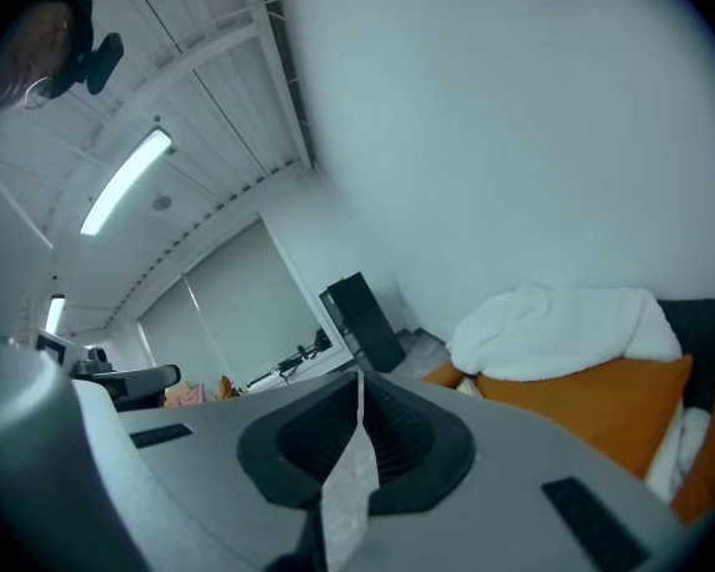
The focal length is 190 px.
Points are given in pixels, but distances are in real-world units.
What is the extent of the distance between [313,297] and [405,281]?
4.122 ft

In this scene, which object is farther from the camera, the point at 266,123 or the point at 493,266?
the point at 266,123

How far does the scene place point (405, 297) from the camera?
2067 millimetres

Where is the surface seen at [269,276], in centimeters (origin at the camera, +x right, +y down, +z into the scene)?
(-124.5, -12.8, 253.5)

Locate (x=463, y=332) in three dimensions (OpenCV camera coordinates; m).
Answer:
(0.356, 0.160, 0.582)

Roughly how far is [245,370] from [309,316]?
133.6 cm

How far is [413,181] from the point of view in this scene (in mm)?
766

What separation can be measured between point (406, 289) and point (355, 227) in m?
1.134

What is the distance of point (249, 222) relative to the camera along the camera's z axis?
246.3cm

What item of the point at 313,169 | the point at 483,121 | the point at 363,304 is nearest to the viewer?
the point at 483,121

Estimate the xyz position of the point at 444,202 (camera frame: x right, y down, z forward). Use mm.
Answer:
(338, -323, 660)

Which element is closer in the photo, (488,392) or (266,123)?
(488,392)

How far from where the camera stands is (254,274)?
252.8 cm

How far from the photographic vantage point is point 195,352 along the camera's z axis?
8.049 ft

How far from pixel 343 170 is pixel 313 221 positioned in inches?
39.48

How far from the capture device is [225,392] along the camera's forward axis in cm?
145.4

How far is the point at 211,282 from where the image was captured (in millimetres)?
2496

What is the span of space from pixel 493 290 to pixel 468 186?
0.408m

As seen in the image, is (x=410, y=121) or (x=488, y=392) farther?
(x=410, y=121)

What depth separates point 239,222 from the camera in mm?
2375

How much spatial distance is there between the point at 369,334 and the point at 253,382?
2.045 metres

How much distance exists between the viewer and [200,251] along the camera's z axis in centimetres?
236.4

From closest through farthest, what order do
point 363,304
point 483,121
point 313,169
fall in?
point 483,121, point 363,304, point 313,169
